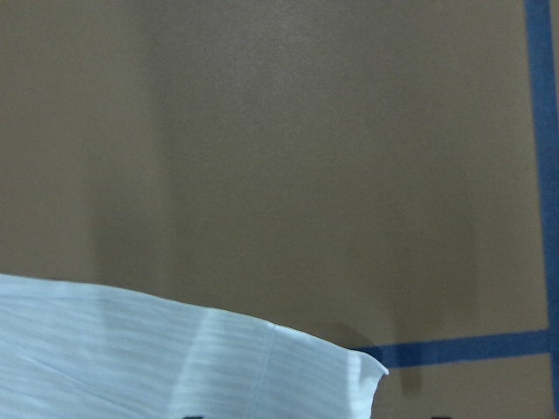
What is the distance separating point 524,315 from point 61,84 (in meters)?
0.210

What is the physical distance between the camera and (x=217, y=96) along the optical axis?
16.3cm

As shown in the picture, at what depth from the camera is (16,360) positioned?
164 millimetres

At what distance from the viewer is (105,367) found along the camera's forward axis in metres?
0.164

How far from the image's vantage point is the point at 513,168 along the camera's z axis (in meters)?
0.162

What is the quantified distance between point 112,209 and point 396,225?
0.115 meters

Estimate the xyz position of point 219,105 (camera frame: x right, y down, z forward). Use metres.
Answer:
(-0.025, -0.042, 0.163)

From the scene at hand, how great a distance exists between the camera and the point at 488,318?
0.537 feet

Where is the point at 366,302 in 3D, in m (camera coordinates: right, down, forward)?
(0.035, 0.038, 0.164)

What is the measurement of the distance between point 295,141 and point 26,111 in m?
0.110

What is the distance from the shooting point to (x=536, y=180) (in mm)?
162

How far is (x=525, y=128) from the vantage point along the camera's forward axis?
6.38 inches

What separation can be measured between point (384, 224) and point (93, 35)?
141 millimetres

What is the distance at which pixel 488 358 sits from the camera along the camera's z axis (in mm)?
164

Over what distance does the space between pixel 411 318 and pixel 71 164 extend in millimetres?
152

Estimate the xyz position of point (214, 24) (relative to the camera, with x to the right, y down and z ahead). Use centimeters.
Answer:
(-2.7, -7.4, 16.2)

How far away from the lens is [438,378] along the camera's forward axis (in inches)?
6.49

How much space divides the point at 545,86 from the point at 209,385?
0.593 ft
